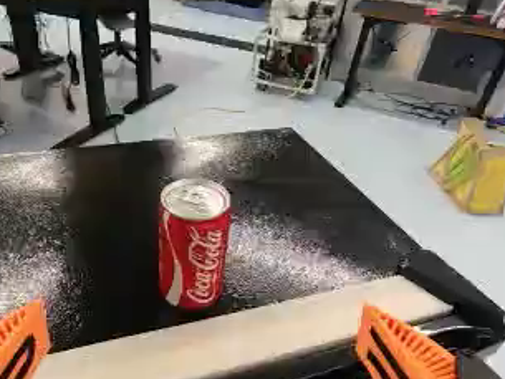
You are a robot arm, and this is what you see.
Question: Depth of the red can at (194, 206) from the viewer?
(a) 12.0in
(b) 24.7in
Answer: (a) 12.0in

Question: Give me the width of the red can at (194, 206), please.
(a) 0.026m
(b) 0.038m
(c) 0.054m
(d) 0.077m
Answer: (c) 0.054m

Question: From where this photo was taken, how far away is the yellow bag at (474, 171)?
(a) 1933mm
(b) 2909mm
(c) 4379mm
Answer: (a) 1933mm

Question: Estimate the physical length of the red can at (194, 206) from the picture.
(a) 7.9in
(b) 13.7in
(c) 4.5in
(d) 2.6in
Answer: (c) 4.5in

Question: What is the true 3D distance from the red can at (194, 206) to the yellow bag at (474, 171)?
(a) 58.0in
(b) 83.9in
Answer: (b) 83.9in

